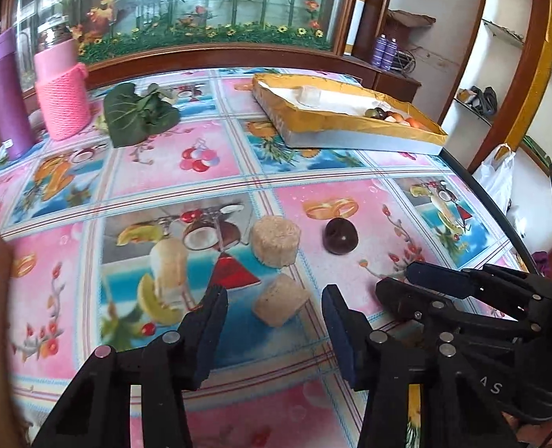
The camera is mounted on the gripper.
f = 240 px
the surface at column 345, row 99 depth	15.6 in
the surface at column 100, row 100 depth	12.0 in
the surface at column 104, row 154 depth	8.6 in
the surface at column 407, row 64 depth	45.3 in
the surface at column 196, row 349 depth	2.8 in
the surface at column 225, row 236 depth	6.7 in
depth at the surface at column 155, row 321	4.8 in
